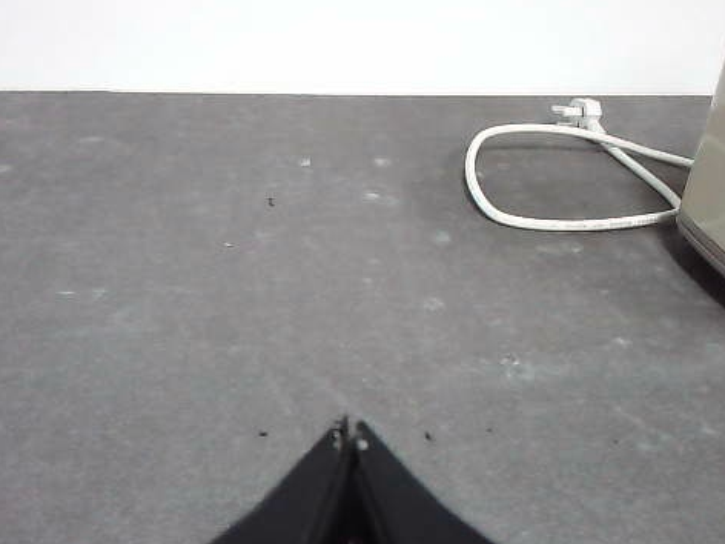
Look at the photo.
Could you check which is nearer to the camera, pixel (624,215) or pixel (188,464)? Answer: Pixel (188,464).
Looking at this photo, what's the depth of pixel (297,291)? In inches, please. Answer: 16.0 in.
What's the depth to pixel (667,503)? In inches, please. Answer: 11.0 in.
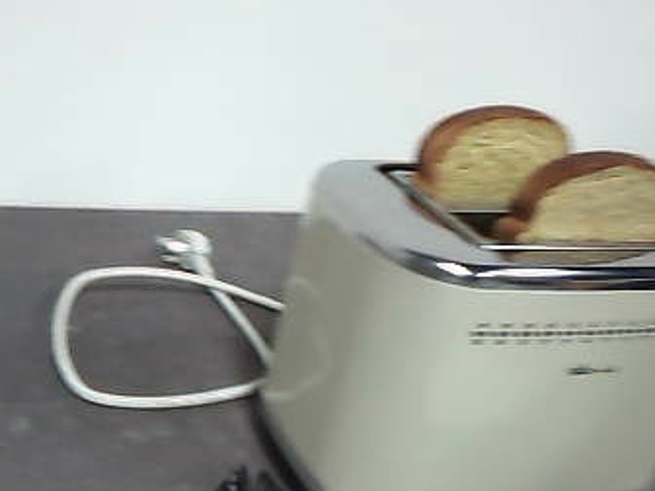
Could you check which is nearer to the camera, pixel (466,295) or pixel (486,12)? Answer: Pixel (466,295).
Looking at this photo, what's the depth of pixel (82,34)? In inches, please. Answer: 30.4 in.
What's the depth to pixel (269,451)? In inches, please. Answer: 21.9 in.
